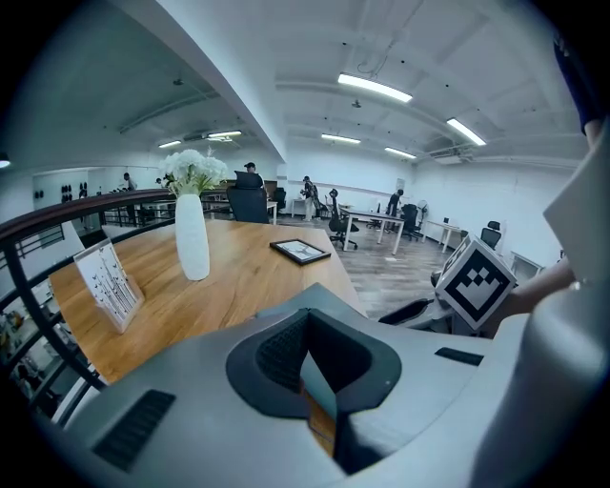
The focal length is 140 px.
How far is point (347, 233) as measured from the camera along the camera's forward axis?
2661mm

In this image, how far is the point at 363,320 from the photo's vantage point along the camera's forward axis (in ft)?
0.265

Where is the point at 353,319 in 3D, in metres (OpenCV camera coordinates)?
(0.031, 0.050, 0.083)

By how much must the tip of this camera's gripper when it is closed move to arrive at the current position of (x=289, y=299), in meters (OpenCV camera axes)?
(-0.040, 0.066, 0.172)

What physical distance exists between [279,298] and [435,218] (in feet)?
20.348

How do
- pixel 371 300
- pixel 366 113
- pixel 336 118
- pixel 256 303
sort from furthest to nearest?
1. pixel 336 118
2. pixel 366 113
3. pixel 371 300
4. pixel 256 303

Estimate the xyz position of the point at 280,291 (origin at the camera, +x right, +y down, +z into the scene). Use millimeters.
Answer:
(-56, 116, 322)

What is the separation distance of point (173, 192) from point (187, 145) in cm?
698.8

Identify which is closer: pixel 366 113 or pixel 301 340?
pixel 301 340

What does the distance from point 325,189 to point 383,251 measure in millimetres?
3338

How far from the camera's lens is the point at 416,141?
3638 mm

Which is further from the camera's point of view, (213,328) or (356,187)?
(356,187)

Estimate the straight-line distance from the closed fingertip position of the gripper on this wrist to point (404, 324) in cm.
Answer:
13.2

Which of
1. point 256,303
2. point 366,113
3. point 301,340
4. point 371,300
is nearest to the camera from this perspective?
point 301,340

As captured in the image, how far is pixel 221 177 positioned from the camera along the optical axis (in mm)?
296

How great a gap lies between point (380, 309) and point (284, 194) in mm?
5077

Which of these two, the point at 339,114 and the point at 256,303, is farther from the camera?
the point at 339,114

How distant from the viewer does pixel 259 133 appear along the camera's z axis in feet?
7.998

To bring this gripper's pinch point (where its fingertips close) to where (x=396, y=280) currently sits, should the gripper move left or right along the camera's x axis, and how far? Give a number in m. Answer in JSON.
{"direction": "right", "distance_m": 1.329}

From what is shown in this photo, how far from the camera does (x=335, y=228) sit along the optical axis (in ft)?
9.220

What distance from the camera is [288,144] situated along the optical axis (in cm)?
486.0

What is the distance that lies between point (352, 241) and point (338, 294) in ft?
9.503

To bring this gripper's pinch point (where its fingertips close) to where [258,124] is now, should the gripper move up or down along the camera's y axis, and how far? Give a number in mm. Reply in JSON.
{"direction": "up", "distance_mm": 2099}

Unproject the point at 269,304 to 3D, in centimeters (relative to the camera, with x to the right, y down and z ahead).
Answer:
(-7.2, 12.9, 27.4)

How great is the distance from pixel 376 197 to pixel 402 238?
6.398 ft

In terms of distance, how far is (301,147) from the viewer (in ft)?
16.003

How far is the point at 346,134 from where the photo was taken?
4.309 metres
